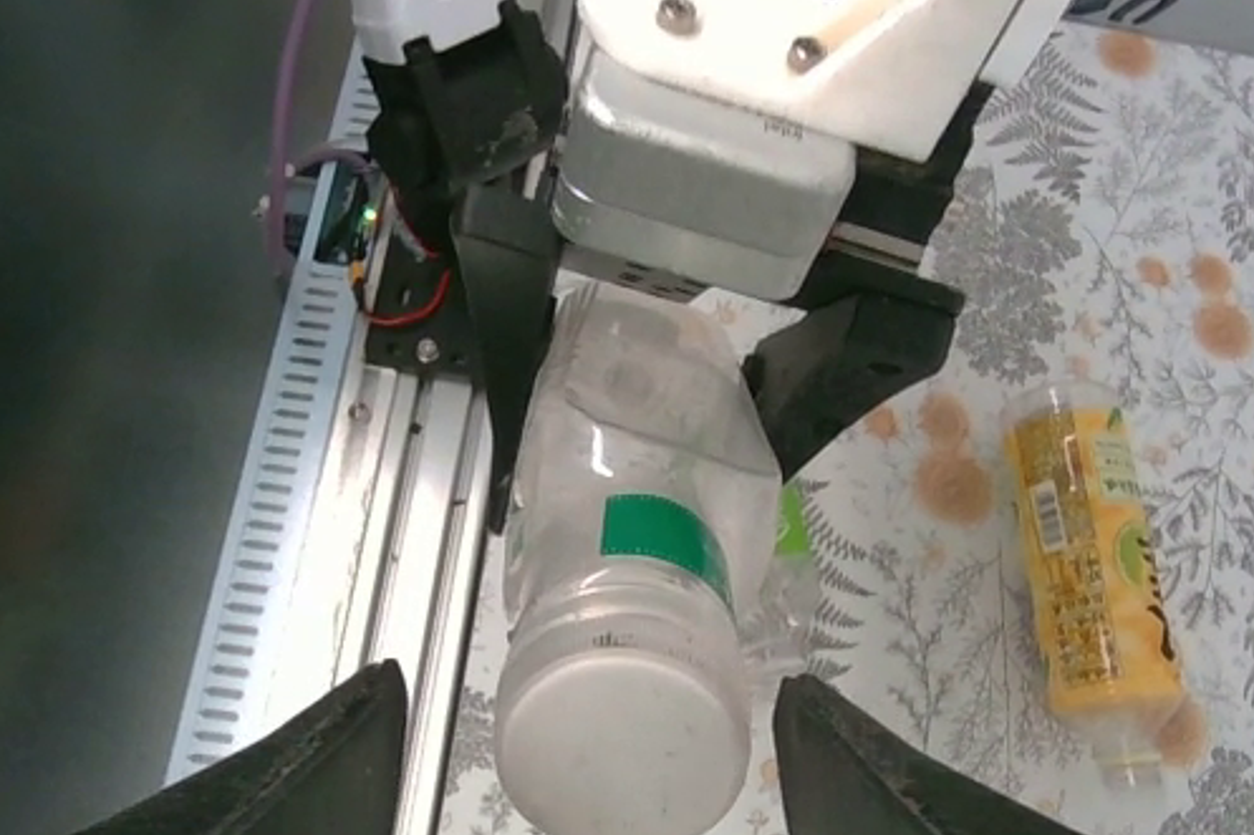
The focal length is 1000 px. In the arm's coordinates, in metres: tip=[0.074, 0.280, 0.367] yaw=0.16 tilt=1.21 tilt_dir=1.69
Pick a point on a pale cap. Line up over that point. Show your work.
Pale cap: pixel (621, 735)
Where the gripper would land: (588, 693)
Gap right in the image ≈ 0.005 m
Gap up in the image ≈ -0.007 m
Image right, in the arm's axes = (cos(yaw), sin(yaw)) = (cos(0.16), sin(0.16)) = (0.987, 0.159)
Image up, in the arm's axes = (-sin(yaw), cos(yaw)) = (-0.159, 0.987)
Move = gap right * image right + gap up * image up = 0.005 * (0.987, 0.159) + (-0.007) * (-0.159, 0.987) = (0.006, -0.006) m
Target = tip + move = (0.074, 0.280) + (0.006, -0.006) = (0.080, 0.274) m
Length of the move = sqrt(0.006^2 + (-0.006)^2) = 0.008 m
Lined up before moving (within 0.02 m)? 0.008 < 0.02, so yes
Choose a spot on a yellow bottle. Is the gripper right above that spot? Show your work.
Yellow bottle: pixel (1088, 571)
Where the gripper would land: (588, 693)
Gap right in the image ≈ 0.280 m
Gap up in the image ≈ 0.130 m
Image right, in the arm's axes = (cos(yaw), sin(yaw)) = (cos(0.16), sin(0.16)) = (0.987, 0.159)
Image up, in the arm's axes = (-sin(yaw), cos(yaw)) = (-0.159, 0.987)
Move = gap right * image right + gap up * image up = 0.280 * (0.987, 0.159) + 0.130 * (-0.159, 0.987) = (0.256, 0.173) m
Target = tip + move = (0.074, 0.280) + (0.256, 0.173) = (0.330, 0.453) m
Length of the move = sqrt(0.256^2 + 0.173^2) = 0.309 m
Lined up (within 0.02 m)? 0.309 >= 0.02, so no
